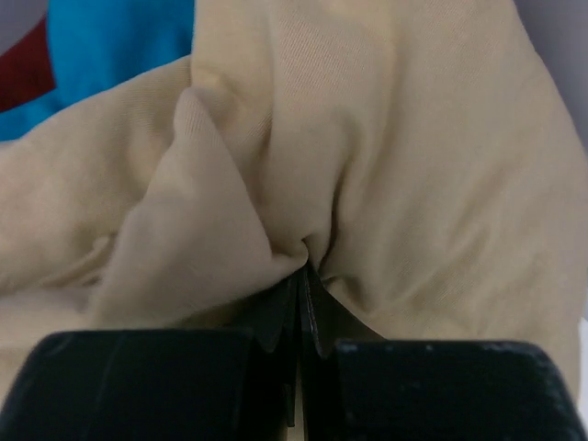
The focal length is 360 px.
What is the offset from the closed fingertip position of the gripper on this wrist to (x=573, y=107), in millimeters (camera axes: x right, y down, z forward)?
(140, -79, 32)

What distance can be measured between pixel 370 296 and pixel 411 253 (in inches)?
0.90

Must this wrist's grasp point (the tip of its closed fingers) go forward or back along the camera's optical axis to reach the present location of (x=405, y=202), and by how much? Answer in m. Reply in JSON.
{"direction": "back", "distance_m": 0.019}

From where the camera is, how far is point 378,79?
0.122 metres

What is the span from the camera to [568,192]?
14.9 cm

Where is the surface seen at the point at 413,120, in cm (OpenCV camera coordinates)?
(4.0, -3.7, 12.8)

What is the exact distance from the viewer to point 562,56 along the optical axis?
0.180 m

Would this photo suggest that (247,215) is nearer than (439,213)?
Yes

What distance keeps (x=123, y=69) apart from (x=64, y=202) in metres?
0.062

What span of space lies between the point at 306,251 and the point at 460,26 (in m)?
0.095

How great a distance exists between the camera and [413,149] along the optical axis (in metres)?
0.129

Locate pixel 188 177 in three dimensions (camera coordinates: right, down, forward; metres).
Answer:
(-0.033, -0.014, 0.105)

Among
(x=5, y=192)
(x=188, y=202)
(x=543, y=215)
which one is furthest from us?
(x=543, y=215)

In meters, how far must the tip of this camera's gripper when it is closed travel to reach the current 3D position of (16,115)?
0.135

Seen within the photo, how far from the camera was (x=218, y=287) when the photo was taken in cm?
10.9

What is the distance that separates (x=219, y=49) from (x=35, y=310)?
0.105 meters

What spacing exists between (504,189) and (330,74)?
8.2cm

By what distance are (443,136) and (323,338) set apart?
92 millimetres

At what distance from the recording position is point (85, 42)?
14.6 cm

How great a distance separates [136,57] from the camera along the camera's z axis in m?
0.147

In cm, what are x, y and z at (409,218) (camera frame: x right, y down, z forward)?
(4.0, -0.3, 13.3)

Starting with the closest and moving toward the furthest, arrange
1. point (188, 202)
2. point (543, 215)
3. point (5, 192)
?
point (188, 202) → point (5, 192) → point (543, 215)

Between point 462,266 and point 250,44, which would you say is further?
point 462,266

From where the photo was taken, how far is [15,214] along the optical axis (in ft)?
0.407

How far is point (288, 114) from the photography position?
118 millimetres

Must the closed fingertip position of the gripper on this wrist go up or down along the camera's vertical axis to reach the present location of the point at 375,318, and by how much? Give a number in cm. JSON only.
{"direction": "down", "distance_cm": 1.9}
